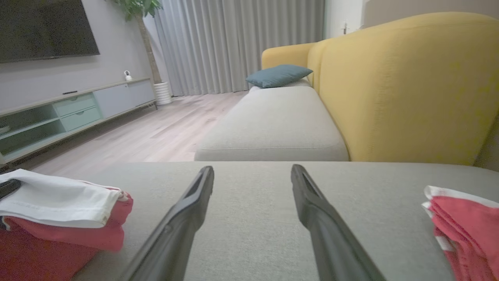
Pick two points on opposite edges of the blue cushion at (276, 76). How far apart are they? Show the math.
Physical span ≈ 51.5 cm
Opposite edges: (251, 83), (307, 68)
Apparent span = √((307 − 251)² + (83 − 68)²) = 58 px
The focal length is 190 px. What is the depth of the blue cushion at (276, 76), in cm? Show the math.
Distance = focal length × physical span ÷ apparent span = 190 × 51.5 ÷ 58 = 168.7 cm
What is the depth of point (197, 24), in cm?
338.1
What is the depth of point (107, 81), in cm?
261.6
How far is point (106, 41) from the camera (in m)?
2.569
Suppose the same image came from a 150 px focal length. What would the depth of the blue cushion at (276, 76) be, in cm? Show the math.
Distance = focal length × physical span ÷ apparent span = 150 × 51.5 ÷ 58 = 133.2 cm
